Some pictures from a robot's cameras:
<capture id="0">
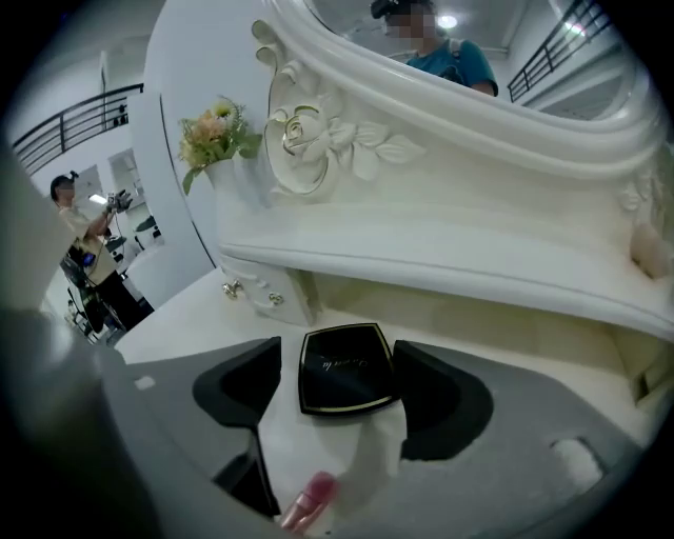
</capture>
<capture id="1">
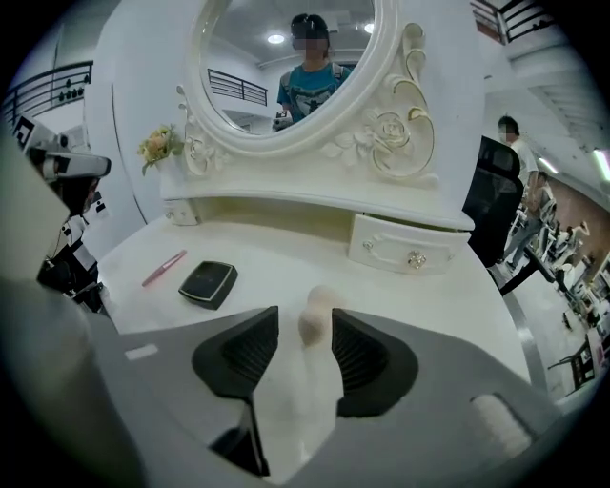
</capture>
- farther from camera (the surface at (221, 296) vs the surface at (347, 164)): the surface at (347, 164)
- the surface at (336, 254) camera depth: 233 mm
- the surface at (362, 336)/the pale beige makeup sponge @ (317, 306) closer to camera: the surface at (362, 336)
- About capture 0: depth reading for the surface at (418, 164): 129 mm
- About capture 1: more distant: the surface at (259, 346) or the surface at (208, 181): the surface at (208, 181)
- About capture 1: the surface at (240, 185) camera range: 277 mm
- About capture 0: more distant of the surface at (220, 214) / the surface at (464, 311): the surface at (220, 214)
